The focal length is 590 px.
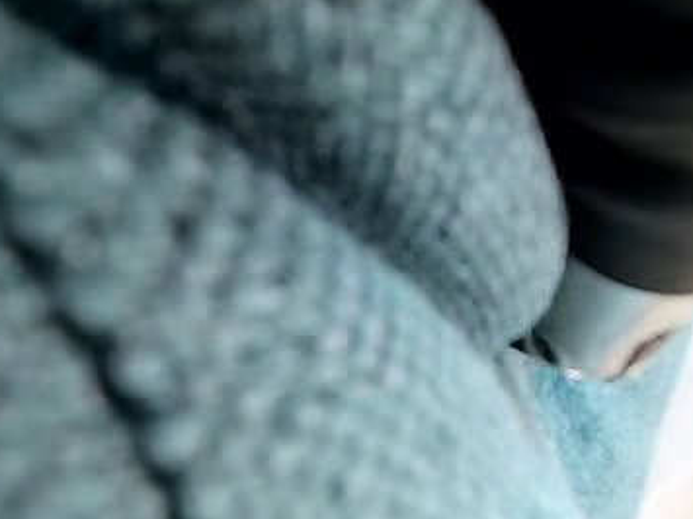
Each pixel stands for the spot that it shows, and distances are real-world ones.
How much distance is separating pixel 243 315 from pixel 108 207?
1.4 cm

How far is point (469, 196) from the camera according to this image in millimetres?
64

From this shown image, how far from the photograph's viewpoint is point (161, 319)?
0.153 feet

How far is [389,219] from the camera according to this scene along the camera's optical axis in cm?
6.3

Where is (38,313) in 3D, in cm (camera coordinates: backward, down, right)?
(-4.3, 0.4, -2.2)

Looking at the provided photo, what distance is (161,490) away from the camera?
4.5 centimetres

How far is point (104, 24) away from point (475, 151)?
0.120ft

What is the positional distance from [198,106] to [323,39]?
1.2 cm

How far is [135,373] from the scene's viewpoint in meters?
0.045

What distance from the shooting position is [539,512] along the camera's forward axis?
0.247ft

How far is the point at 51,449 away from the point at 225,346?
1.4 cm

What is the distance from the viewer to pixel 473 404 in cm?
6.9

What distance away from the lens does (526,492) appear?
74 millimetres

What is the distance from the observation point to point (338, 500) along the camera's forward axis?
5.3 centimetres

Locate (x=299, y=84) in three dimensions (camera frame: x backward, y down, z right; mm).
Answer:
(-52, -15, -4)

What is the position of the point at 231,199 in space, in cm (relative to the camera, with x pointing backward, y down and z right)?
(-5.0, -0.5, -1.0)

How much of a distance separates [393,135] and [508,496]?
0.149ft
